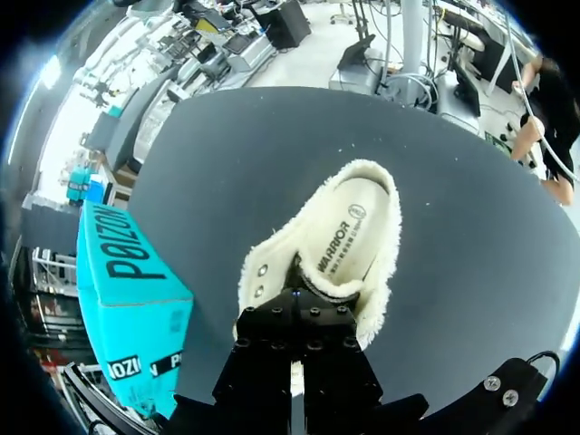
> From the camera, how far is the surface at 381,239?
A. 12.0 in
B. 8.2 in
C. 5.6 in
C.
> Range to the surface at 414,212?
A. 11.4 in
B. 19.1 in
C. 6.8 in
C.
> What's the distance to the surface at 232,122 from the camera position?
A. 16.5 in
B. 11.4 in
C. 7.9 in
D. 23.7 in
B.
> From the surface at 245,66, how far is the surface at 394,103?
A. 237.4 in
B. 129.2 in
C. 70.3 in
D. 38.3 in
C.
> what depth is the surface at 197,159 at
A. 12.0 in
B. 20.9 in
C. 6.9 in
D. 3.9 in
A.
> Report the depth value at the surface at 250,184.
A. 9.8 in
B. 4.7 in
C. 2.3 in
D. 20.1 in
A.
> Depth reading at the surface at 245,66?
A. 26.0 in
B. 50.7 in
B.
